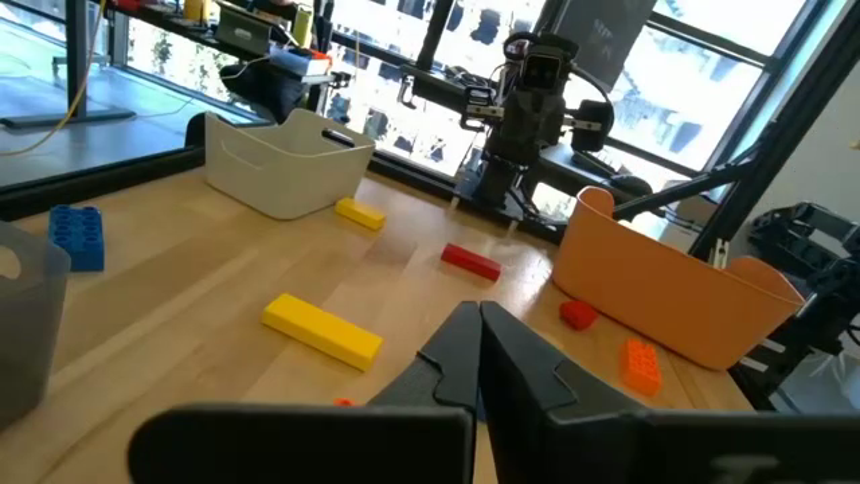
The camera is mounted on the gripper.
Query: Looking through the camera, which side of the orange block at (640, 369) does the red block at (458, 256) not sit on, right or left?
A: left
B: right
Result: B
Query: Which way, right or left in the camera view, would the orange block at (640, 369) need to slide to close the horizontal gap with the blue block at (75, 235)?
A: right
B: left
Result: B
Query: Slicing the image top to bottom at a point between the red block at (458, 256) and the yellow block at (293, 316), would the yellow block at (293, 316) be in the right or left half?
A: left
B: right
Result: A
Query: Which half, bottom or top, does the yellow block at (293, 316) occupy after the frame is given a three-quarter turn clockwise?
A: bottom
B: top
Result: A
